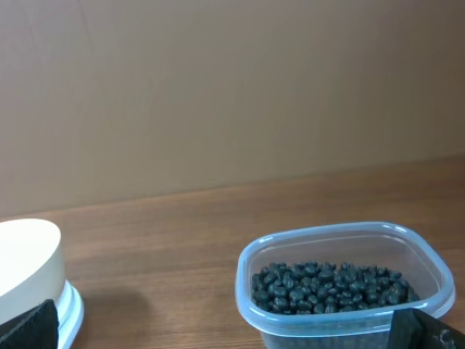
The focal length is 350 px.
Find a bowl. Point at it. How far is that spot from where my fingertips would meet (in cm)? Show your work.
Where the fingertips would meet: pixel (228, 324), depth ≈ 9.5 cm
Bowl: pixel (335, 341), depth ≈ 25.2 cm
Ahead = object depth - fingertip depth = 25.2 - 9.5 = 15.7 cm
Right of the fingertips ≈ 7.6 cm
Down from the fingertips ≈ 7.1 cm
Distance = √(ahead² + right² + down²) = √(15.7² + 7.6² + 7.1²) = 18.8 cm
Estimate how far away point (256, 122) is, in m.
0.588
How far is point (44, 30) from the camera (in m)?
0.534
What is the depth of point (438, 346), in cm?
7.8
